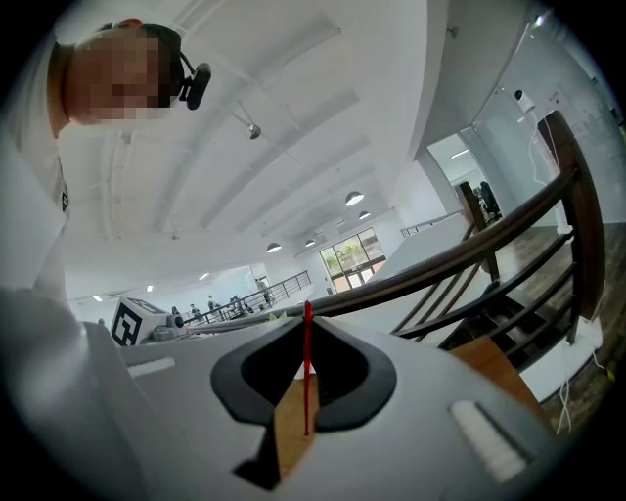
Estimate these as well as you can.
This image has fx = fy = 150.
Input: What's the range from the camera to point (224, 149) (metres)? Tell me briefly.
Output: Roughly 2.43 m from the viewpoint.
Input: Which has the larger distance to the camera, point (181, 191) or point (253, 172)? Answer in a sentence.
Output: Point (253, 172) is further.
Input: Depth estimate for point (330, 189), please. Give it in metres. Answer in a sentence.
Output: Its depth is about 5.31 m.
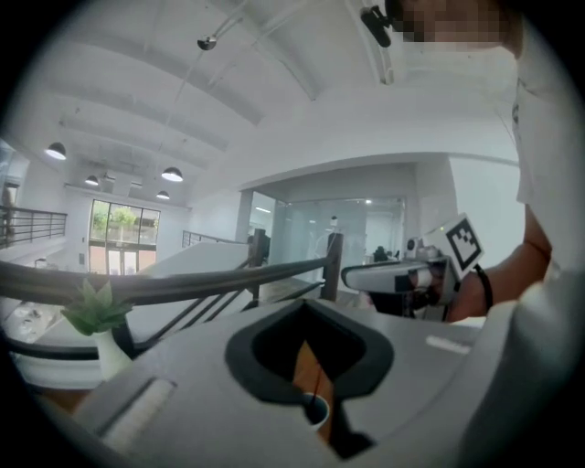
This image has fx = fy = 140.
Input: What's the range from the camera to point (199, 156) (metres)? Tell me briefly.
Output: Roughly 3.83 m from the viewpoint.
Input: Which has the larger distance to the camera, point (267, 137) or point (284, 246)? Answer in a sentence.
Output: Point (284, 246) is further.
Input: Depth estimate for point (307, 149), please. Give it in metres. Answer in a sentence.
Output: Its depth is about 1.90 m.
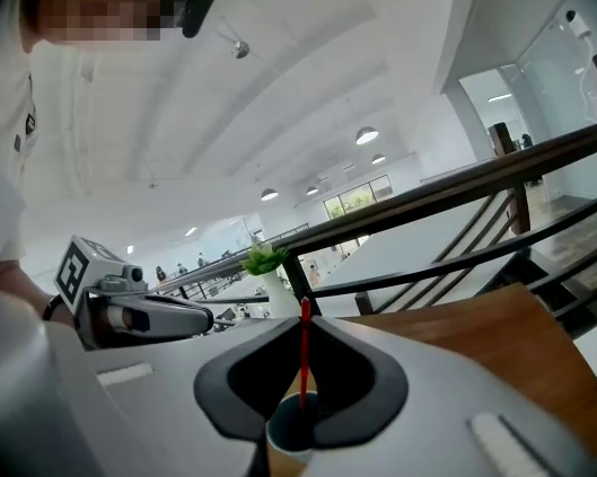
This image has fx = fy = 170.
Input: What's the range from the camera to point (315, 86) (metres)? Tell me briefly.
Output: Roughly 2.93 m from the viewpoint.
Input: Which has the larger distance to the camera, point (438, 195) or point (436, 103)? Answer in a sentence.
Output: Point (436, 103) is further.
Input: Depth estimate for point (345, 143), please. Give it in metres. Answer in a sentence.
Output: Its depth is about 5.74 m.
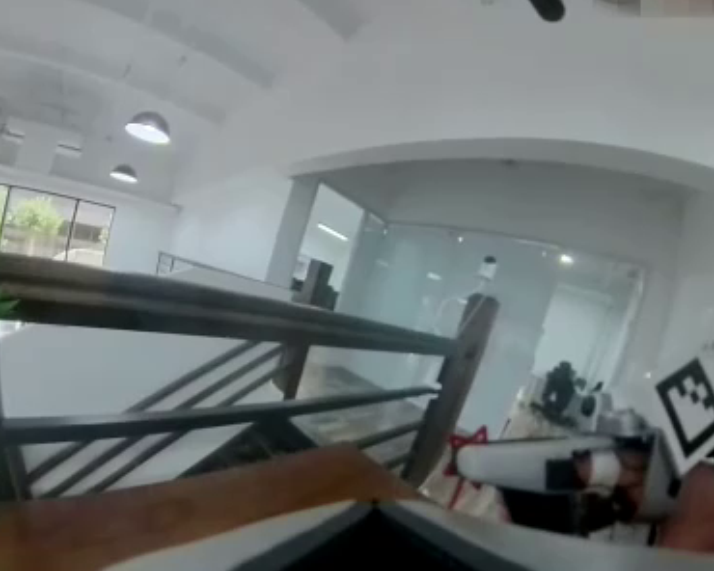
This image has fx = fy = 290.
Input: What's the range from the camera to the dark railing at pixel (215, 321) (metres)? Tell me briefly.
Output: Roughly 0.45 m from the viewpoint.
Input: Which has the larger distance to the camera, point (572, 178) or point (415, 346)? Answer in a sentence.
Output: Point (572, 178) is further.
Input: Depth estimate for point (205, 197), please. Give it in metres. Answer in a sentence.
Output: Its depth is about 5.28 m.
